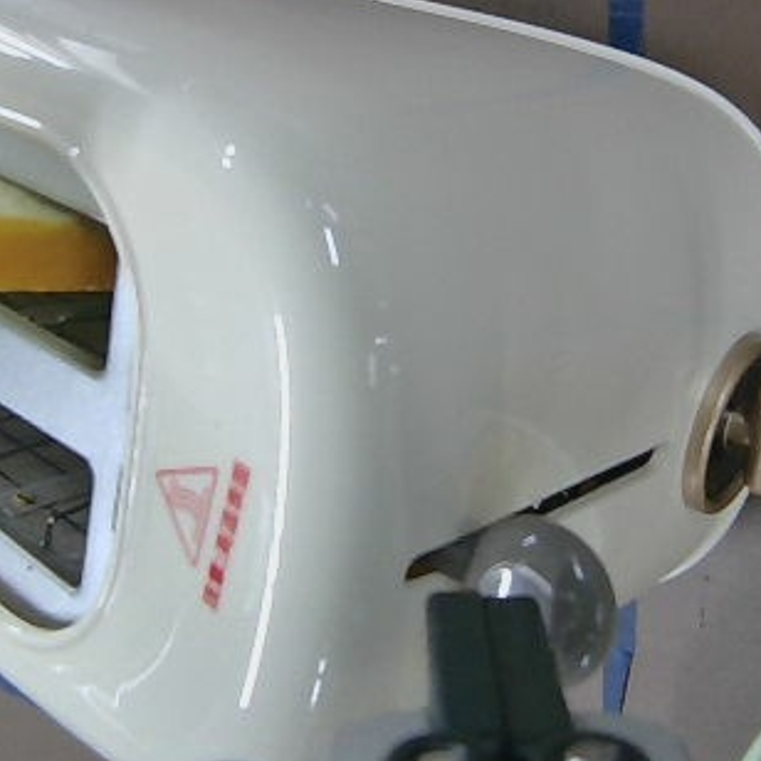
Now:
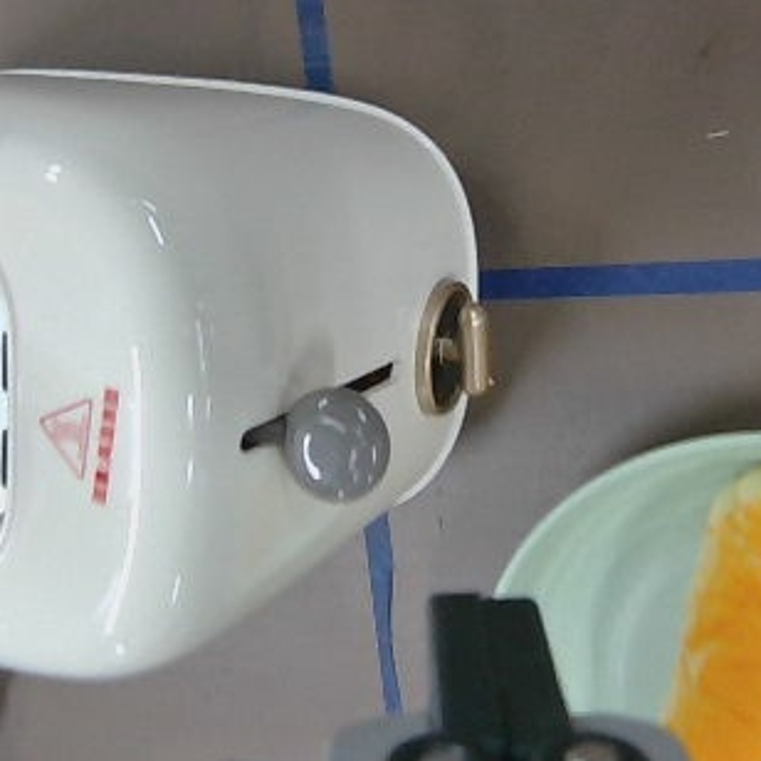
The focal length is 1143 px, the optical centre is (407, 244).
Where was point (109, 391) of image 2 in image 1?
[239, 466]
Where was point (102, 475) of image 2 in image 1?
[217, 572]
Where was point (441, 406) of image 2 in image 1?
[712, 501]
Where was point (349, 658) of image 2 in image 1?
hidden
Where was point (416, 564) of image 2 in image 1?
[664, 655]
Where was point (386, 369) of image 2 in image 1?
[643, 458]
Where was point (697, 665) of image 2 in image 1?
out of view
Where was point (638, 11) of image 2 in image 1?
out of view
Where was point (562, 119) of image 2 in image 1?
out of view
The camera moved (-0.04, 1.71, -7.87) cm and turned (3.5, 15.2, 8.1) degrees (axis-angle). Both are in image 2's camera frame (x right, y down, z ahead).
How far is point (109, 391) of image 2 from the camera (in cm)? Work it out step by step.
Match in image 1: (239, 466)
Lens distortion: small
With the camera's turn undone = (239, 466) rotated by (-3.5, -15.2, -8.1) degrees = (-53, 606)
Parallax in y = 606 − 391 = 215 px
Pixels from centre = 606 − 244 = 362 px
Depth = (focal length × move down − pixels from centre × move ahead) / parallax = (1143 × 1.71 − 362 × (-7.87)) / 215 = (1954.53 − (-2848.94)) / 215 = 4803.47 / 215 = 22.3 cm
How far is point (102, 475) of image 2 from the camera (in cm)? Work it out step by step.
Match in image 1: (217, 572)
Lens distortion: small
With the camera's turn undone = (217, 572) rotated by (-3.5, -15.2, -8.1) degrees = (-63, 728)
Parallax in y = 728 − 475 = 253 px
Pixels from centre = 728 − 244 = 484 px
Depth = (focal length × move down − pixels from centre × move ahead) / parallax = (1143 × 1.71 − 484 × (-7.87)) / 253 = (1954.53 − (-3809.08)) / 253 = 5763.61 / 253 = 22.8 cm
